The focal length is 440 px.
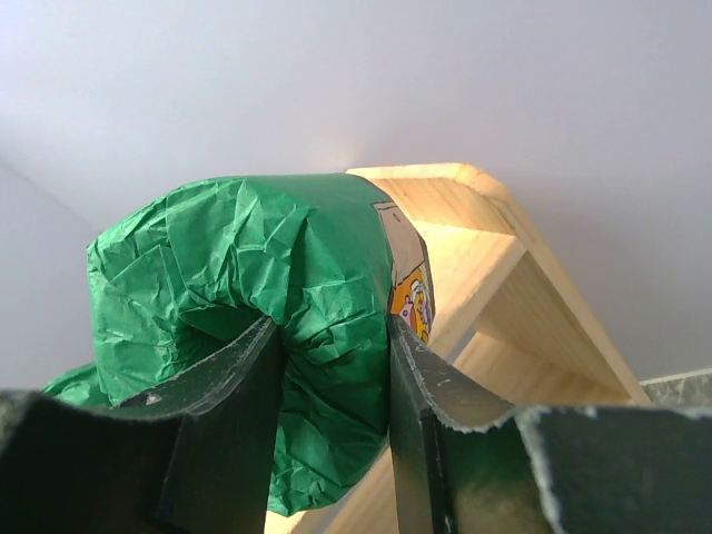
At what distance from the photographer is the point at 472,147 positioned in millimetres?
407

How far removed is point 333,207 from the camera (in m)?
0.126

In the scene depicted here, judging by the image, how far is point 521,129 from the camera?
387mm

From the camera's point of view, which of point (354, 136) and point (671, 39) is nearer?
point (671, 39)

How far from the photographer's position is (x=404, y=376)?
0.303ft

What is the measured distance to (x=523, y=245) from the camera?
0.947 feet

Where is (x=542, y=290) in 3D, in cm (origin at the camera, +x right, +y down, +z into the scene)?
(14.1, 1.6, 32.5)

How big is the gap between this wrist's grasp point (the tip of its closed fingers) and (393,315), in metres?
0.022

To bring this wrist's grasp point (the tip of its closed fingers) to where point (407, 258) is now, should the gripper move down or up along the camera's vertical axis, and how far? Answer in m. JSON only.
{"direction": "up", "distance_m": 0.022}

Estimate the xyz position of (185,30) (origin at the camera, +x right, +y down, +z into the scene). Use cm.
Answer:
(-14.7, -20.7, 37.3)

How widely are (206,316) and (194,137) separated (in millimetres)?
362

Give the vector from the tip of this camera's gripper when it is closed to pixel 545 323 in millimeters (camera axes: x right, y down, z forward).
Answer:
(170, 28, 224)

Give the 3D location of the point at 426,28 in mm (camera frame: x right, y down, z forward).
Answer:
(58, -193, 345)

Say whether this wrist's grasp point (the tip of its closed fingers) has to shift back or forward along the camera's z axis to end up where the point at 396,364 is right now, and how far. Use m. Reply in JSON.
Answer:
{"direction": "back", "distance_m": 0.044}

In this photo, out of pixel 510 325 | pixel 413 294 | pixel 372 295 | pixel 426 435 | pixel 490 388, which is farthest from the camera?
pixel 490 388

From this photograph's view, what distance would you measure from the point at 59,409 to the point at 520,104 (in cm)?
40.6

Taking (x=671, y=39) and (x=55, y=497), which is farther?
(x=671, y=39)

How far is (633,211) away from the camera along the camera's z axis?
1.383 feet

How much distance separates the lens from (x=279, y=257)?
0.119 meters

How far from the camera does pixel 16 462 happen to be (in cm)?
3.3

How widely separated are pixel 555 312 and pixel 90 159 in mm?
501

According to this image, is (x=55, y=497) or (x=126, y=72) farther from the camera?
(x=126, y=72)

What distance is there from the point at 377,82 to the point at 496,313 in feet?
0.813

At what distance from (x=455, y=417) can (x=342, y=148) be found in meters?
0.392

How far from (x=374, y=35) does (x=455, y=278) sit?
213mm

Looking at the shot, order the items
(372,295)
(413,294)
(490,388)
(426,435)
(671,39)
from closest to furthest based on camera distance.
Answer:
(426,435) < (372,295) < (413,294) < (671,39) < (490,388)

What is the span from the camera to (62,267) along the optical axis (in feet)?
1.762
